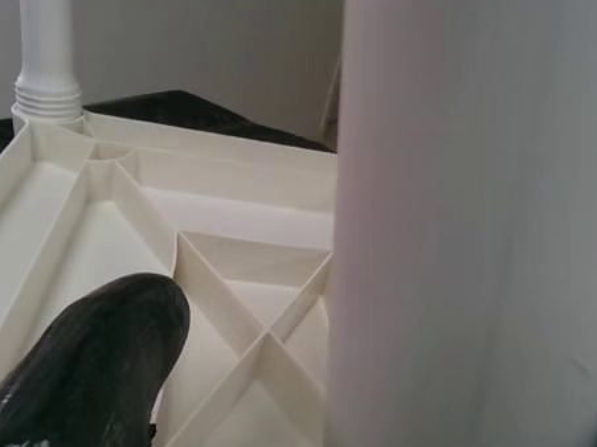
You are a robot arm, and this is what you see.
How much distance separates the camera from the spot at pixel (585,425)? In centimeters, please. approximately 6.5 centimeters
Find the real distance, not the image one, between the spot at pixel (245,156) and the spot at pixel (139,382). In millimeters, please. approximately 369 millimeters
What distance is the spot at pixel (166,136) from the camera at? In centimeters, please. approximately 42.0 centimeters
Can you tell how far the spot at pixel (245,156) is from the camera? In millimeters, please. approximately 436 millimeters
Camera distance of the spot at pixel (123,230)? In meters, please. approximately 0.340 meters
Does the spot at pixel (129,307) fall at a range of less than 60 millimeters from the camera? no
